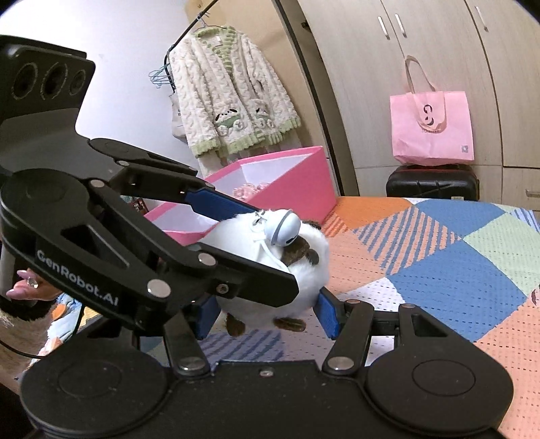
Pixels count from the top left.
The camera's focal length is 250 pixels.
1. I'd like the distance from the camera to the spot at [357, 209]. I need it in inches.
16.0 inches
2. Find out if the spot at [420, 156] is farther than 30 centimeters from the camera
yep
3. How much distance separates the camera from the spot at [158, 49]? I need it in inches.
48.9 inches
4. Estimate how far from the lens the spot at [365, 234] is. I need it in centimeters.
33.7 centimeters
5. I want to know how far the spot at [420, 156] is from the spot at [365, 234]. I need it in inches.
24.8 inches
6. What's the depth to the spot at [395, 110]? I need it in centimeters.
76.6 centimeters
